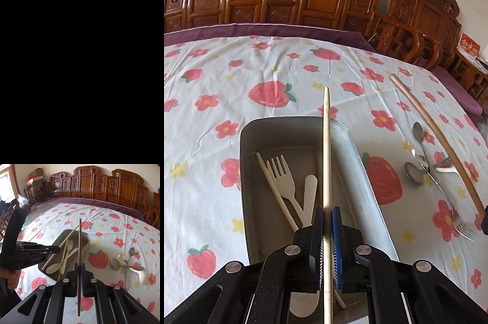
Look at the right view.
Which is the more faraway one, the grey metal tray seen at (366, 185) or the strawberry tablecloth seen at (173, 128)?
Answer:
the strawberry tablecloth
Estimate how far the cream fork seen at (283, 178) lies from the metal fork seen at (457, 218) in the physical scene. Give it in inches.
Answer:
11.1 in
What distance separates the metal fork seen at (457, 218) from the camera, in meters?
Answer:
0.255 m
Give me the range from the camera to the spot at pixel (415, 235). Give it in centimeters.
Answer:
22.3 cm
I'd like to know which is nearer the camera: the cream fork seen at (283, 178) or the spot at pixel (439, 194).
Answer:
the cream fork seen at (283, 178)
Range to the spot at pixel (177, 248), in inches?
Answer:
5.6 in
